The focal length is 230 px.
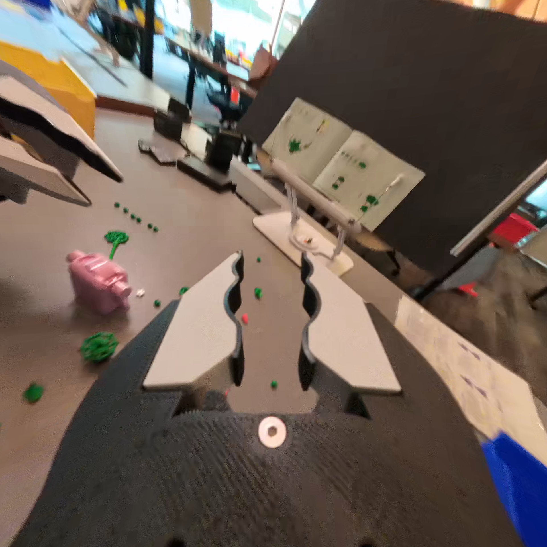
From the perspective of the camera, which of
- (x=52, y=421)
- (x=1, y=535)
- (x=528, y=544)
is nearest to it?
(x=1, y=535)

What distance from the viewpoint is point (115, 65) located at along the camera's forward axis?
929 millimetres

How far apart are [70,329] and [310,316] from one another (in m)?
0.260

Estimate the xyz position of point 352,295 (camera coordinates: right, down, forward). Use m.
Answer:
(0.033, 0.009, 0.096)

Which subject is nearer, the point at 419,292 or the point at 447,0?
the point at 447,0

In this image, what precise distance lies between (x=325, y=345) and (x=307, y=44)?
55.3cm

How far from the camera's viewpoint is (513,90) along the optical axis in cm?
27.9

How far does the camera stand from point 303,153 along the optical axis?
15.91 inches

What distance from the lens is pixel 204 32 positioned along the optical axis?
2139 millimetres

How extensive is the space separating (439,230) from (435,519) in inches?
13.70

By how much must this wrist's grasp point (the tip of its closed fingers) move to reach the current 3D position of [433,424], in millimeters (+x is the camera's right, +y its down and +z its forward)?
(38, 51, -98)

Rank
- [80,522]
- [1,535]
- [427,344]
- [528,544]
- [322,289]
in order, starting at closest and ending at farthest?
[80,522] → [322,289] → [1,535] → [528,544] → [427,344]

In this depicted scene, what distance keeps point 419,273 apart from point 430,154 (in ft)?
8.294

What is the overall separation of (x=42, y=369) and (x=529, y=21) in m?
0.643

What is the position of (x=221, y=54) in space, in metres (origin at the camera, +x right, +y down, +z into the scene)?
(-0.483, -2.048, 2.144)

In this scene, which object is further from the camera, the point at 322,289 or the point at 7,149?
the point at 7,149

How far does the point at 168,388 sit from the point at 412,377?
0.224 feet

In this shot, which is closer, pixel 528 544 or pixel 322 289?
pixel 322 289

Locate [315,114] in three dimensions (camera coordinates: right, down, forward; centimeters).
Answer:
(7.3, -27.5, 39.7)

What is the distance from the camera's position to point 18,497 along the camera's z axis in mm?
153

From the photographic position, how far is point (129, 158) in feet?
1.685

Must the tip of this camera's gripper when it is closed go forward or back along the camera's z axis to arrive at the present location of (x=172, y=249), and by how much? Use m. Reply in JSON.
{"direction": "forward", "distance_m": 0.215}

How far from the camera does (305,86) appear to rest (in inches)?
16.14

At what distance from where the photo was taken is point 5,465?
0.525 ft

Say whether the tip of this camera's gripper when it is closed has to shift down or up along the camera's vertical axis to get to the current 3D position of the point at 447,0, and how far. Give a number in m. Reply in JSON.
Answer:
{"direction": "up", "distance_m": 0.358}

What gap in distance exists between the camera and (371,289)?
50.6 cm

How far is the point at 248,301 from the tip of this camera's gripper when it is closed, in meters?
0.209
